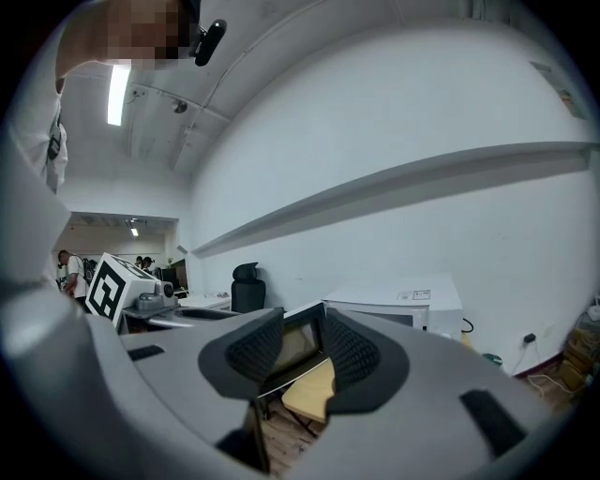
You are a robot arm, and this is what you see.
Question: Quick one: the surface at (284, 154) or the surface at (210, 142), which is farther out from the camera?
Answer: The surface at (210, 142).

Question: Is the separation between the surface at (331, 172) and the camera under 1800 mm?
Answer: Yes.

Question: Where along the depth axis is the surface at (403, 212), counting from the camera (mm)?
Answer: Roughly 666 mm.

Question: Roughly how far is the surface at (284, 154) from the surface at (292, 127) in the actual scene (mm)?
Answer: Roughly 244 mm.

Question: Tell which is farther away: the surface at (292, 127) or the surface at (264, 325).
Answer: The surface at (292, 127).

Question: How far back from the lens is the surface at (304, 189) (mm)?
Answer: Roughly 843 mm.

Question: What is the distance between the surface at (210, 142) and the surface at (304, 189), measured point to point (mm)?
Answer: Roughly 2286 mm.

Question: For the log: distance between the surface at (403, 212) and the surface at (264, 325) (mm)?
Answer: Roughly 850 mm.

